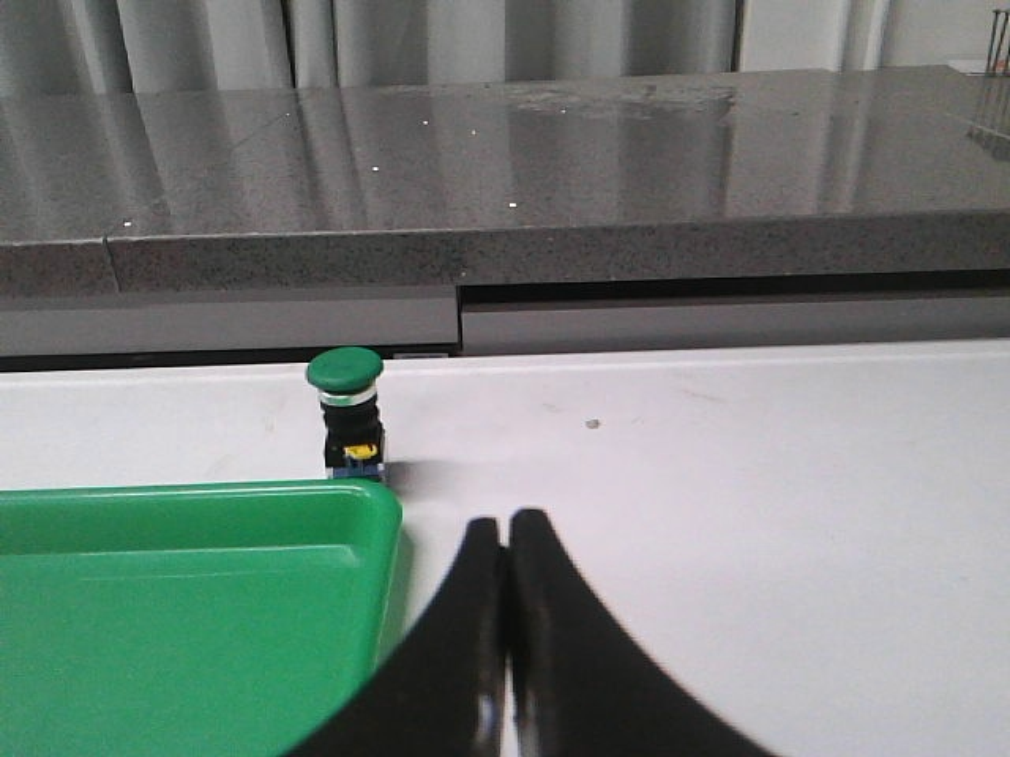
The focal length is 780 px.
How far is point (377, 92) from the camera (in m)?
1.007
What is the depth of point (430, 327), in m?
0.560
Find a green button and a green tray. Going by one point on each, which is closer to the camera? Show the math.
Green button: at (344, 369), depth ≈ 38.7 cm
Green tray: at (180, 619), depth ≈ 34.9 cm
Comparison: 34.9 < 38.7
Answer: green tray
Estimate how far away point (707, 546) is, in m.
0.380
